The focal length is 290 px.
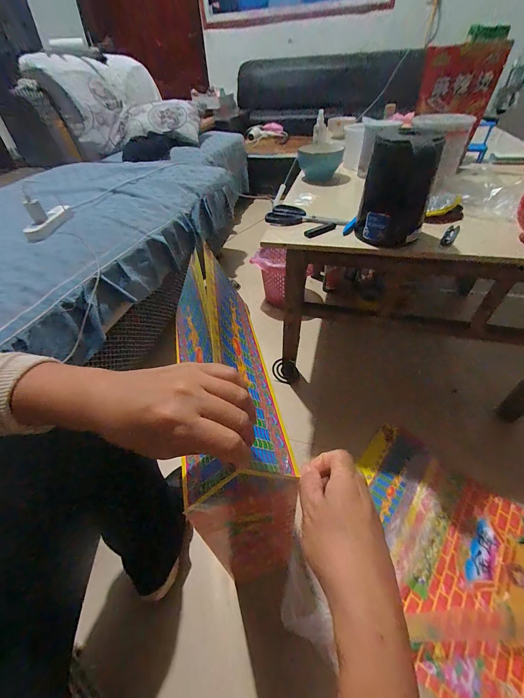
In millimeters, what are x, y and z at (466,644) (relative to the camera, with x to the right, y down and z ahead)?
(385, 555, 542)

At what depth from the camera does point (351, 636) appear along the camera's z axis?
0.572ft

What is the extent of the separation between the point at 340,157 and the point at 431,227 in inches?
17.81

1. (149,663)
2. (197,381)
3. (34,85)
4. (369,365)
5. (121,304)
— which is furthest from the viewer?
(34,85)

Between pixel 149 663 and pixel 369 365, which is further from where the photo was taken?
pixel 369 365

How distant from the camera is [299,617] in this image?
52.9cm

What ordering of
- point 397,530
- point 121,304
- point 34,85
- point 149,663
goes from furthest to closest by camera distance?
point 34,85
point 121,304
point 397,530
point 149,663

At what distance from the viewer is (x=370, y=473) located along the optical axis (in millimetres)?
783

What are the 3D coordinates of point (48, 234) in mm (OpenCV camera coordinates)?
(-613, -329, 827)

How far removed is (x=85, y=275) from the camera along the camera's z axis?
2.442 feet

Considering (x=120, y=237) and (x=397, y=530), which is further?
(x=120, y=237)

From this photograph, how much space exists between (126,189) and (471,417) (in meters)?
1.475

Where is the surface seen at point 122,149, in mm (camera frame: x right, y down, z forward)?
(-822, -1180, 1703)

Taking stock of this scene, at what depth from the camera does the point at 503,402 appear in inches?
34.65

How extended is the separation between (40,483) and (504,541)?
0.995m

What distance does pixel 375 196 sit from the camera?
0.597 m

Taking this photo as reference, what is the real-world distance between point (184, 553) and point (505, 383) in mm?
995

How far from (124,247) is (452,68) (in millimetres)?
999

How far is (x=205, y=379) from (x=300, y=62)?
2.832m

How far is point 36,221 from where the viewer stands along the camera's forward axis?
83.0 cm

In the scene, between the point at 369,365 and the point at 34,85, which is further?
the point at 34,85

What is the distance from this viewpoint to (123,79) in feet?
5.785

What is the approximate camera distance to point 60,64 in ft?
5.104
